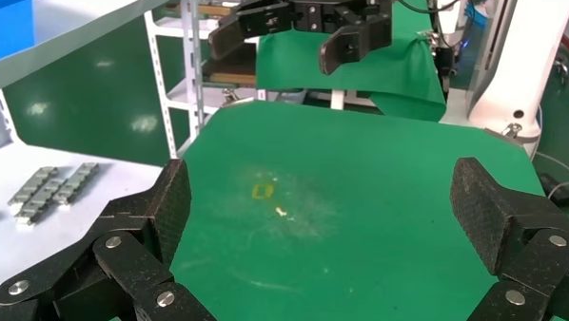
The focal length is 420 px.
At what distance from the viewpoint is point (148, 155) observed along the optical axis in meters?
2.134

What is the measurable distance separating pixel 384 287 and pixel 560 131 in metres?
2.624

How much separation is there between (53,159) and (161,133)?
141.3 centimetres

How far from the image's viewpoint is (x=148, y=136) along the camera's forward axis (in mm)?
2267

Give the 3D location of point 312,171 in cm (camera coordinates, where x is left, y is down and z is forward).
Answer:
(-4.8, 1.8, 70.6)

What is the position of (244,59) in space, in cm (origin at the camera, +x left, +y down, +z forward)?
(18.7, -47.3, 191.4)

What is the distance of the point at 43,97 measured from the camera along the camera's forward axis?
255.4 centimetres

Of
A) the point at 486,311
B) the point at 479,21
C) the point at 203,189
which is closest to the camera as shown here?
the point at 486,311

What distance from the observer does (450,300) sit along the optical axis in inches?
19.89

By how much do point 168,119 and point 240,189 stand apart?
1.414m

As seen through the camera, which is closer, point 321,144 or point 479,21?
point 321,144

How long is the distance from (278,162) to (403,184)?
214 mm

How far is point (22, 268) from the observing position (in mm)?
658

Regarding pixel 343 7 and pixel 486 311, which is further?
pixel 343 7

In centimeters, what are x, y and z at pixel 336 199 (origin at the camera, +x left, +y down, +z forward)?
(-8.1, 6.1, 64.8)

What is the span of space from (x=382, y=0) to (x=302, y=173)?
1.173 feet

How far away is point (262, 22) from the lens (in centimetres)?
37.1

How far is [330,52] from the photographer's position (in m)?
0.323

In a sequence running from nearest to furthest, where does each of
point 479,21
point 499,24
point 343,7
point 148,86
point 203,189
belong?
point 343,7 → point 203,189 → point 499,24 → point 148,86 → point 479,21

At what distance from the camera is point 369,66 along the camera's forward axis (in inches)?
57.70

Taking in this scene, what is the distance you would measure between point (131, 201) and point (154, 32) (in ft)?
5.572

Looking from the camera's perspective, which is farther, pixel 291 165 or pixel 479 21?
pixel 479 21

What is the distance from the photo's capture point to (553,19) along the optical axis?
1640 millimetres
